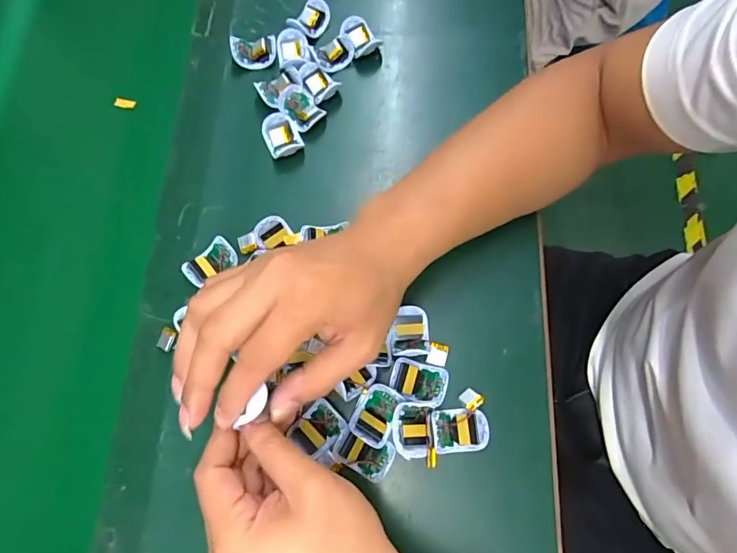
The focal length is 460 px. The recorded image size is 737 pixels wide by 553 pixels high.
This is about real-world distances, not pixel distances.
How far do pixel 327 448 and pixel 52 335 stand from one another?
0.748 meters

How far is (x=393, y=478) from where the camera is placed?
0.367 m

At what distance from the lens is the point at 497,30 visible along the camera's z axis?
1.578 ft

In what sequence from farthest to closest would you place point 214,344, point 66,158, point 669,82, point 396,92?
point 66,158 → point 396,92 → point 669,82 → point 214,344

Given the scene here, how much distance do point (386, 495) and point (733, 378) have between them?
0.799 ft

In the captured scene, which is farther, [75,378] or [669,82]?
[75,378]

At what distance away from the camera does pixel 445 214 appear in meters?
0.311

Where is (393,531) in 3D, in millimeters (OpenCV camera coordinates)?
(19, 191, 348)

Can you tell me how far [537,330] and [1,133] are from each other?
0.890m

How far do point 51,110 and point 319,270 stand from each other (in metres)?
0.773

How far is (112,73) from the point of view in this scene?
0.763m

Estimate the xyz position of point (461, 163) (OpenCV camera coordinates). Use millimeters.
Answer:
(67, -80, 333)

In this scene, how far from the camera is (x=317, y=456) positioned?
1.121 feet

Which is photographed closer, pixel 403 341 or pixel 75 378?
pixel 403 341

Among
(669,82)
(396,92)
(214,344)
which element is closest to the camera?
(214,344)

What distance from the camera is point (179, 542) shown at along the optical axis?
1.092ft

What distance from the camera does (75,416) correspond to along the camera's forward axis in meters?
0.828

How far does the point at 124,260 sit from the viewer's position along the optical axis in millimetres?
927

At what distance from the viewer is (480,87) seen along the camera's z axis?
0.455 m

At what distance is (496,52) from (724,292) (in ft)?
1.015

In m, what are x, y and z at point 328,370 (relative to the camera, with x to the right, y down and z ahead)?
(-0.023, 0.055, 0.270)

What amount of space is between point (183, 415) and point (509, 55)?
43.7 centimetres

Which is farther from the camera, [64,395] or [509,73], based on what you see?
[64,395]
